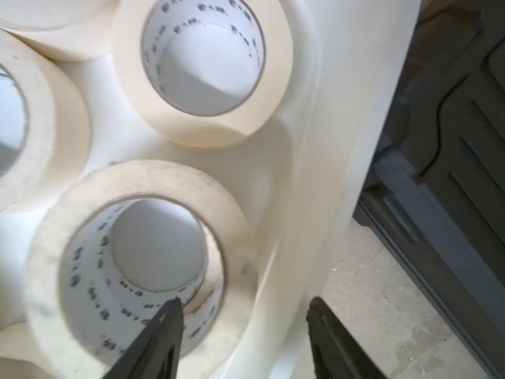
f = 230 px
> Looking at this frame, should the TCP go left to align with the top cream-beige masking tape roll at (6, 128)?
yes
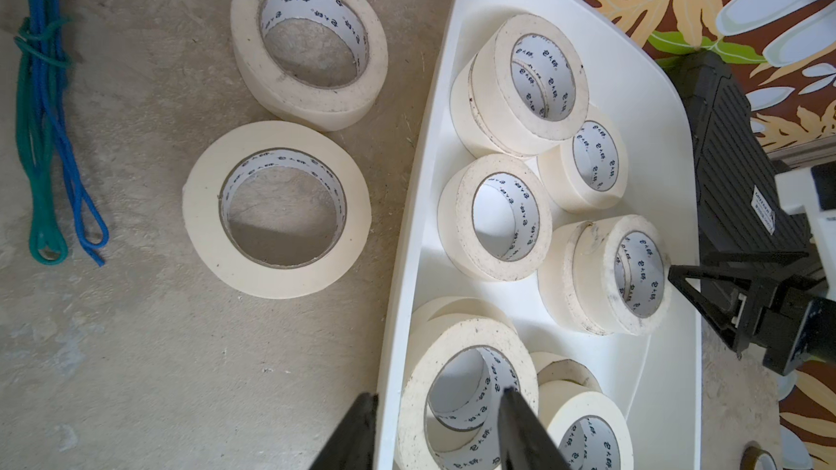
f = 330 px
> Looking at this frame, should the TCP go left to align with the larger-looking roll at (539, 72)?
no
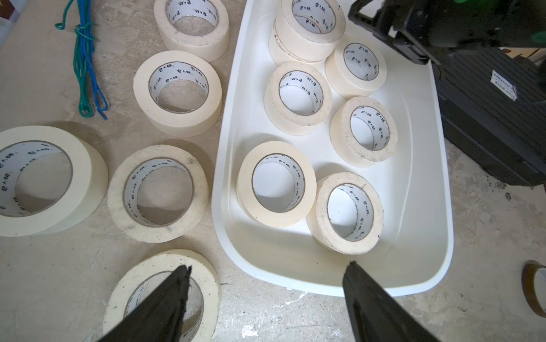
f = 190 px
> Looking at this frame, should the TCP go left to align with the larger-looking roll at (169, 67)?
yes
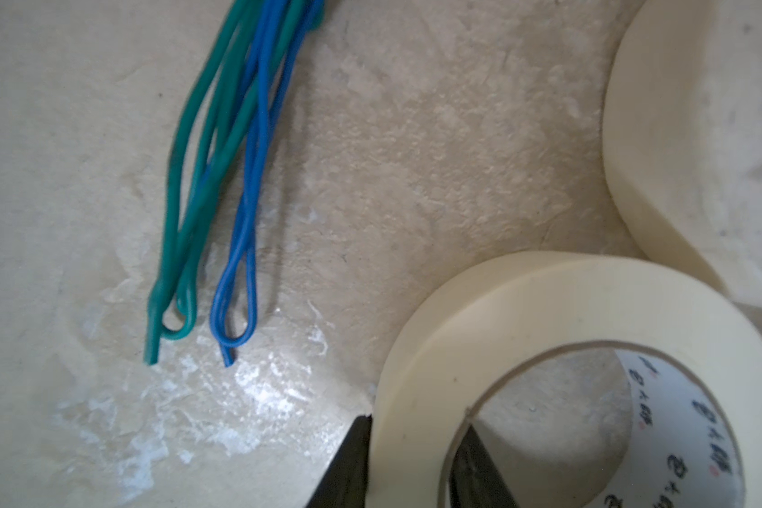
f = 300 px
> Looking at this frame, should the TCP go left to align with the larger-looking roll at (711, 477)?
no
